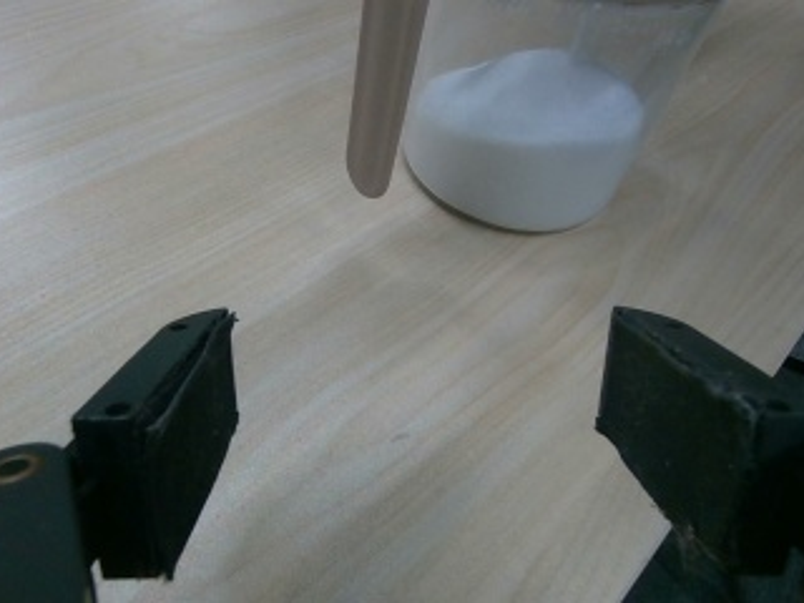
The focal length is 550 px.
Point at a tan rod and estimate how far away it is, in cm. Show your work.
Location: (385, 96)
Edges: (355, 90), (405, 100)
Span in the image = sqrt((405 - 355)**2 + (100 - 90)**2) = 51 px
Physical span ~ 1.3 cm
Distance from the camera = focal length * physical span / span in the image = 550 * 1.3 / 51 = 14.0 cm
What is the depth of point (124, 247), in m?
0.161
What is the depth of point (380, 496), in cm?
12.3
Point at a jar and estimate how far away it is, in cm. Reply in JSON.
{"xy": [528, 139], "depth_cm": 15.4}
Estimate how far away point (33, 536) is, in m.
0.052
